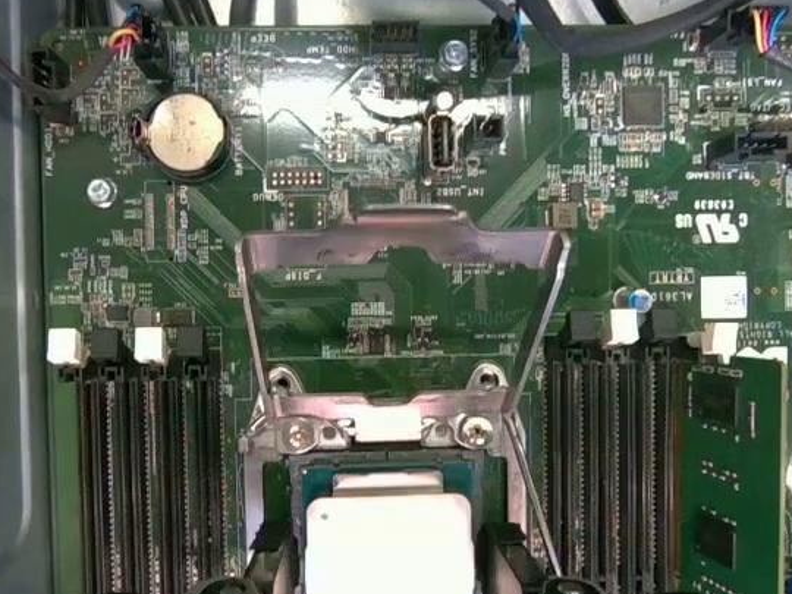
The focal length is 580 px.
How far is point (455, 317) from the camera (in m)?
0.16
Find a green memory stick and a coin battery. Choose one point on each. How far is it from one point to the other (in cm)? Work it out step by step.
Green memory stick: at (729, 487), depth ≈ 13.7 cm
Coin battery: at (191, 135), depth ≈ 14.9 cm
Offset across the image ≈ 15.7 cm
Depth offset = 14.9 - 13.7 = 1.2 cm
Total distance = sqrt(offset across the image^2 + depth offset^2) = sqrt(15.7^2 + 1.2^2) = 15.7 cm
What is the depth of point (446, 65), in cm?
15.6
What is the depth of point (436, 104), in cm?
14.5
